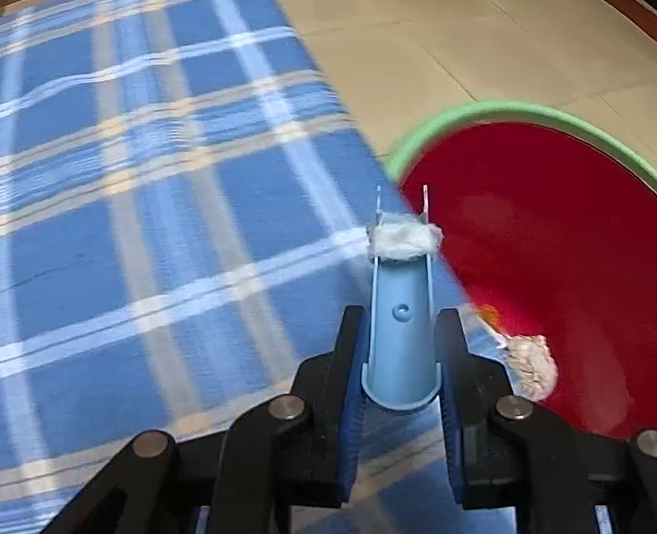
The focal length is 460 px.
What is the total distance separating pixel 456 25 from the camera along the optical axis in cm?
130.7

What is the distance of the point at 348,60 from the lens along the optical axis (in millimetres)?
1140

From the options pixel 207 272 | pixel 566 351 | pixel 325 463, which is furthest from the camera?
pixel 566 351

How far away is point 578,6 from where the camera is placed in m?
1.592

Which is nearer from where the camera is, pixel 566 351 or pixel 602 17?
pixel 566 351

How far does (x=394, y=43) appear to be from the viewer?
120.6 centimetres

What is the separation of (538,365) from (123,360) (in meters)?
0.368

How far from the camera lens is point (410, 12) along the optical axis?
1316 mm

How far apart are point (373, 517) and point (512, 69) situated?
4.568 feet

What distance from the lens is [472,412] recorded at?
0.077 m

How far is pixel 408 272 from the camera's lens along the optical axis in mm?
121

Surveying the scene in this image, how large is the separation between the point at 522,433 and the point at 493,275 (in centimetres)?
37.7

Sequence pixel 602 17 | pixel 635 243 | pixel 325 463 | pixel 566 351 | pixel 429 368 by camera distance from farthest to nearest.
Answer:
pixel 602 17, pixel 566 351, pixel 635 243, pixel 429 368, pixel 325 463

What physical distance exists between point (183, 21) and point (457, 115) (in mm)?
185

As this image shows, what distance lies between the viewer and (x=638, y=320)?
294 millimetres

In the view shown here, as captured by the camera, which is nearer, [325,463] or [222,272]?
[325,463]

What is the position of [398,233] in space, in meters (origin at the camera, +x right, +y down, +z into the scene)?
(0.019, -0.009, 0.123)

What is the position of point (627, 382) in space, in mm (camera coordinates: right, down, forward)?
(226, 99, 292)

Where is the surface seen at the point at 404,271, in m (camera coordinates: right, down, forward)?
(0.020, 0.001, 0.121)

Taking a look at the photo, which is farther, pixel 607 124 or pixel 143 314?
pixel 607 124

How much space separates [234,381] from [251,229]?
0.206 ft

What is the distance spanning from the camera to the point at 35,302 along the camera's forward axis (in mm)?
158

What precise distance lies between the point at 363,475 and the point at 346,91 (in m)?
1.053
